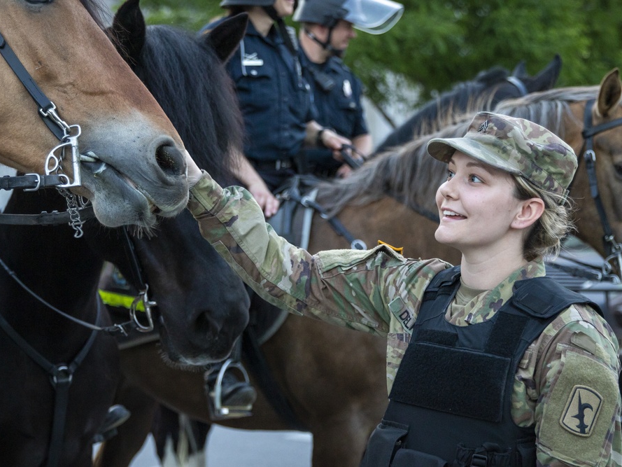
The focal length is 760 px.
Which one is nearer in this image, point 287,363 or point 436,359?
point 436,359

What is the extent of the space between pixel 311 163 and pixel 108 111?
2.81 m

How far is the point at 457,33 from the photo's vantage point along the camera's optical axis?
930cm

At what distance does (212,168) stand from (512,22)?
7.60m

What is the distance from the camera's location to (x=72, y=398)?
2.90m

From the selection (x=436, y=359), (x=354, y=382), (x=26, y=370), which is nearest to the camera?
(x=436, y=359)

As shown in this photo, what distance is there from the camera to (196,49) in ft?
9.63

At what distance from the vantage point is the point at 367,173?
13.3 feet

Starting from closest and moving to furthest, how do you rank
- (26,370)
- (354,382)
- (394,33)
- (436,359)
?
(436,359)
(26,370)
(354,382)
(394,33)

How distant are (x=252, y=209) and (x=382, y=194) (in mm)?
1864

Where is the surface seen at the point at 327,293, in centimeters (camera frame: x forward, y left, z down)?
(224, -5, 17)

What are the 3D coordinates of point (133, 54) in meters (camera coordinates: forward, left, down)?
(2.75, 0.64, -0.64)

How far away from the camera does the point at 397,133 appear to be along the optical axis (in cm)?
468

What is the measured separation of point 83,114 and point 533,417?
1347mm

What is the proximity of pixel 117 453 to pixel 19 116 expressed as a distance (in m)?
3.08

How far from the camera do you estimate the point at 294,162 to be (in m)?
4.48

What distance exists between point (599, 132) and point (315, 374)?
180 centimetres

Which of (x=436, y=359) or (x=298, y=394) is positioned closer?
(x=436, y=359)

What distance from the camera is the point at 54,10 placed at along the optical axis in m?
2.01

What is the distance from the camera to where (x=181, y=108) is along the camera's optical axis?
9.07 ft

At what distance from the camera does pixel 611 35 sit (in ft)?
34.4

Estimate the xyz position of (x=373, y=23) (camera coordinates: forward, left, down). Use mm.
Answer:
(5016, -414, -1381)

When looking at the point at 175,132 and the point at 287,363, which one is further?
the point at 287,363
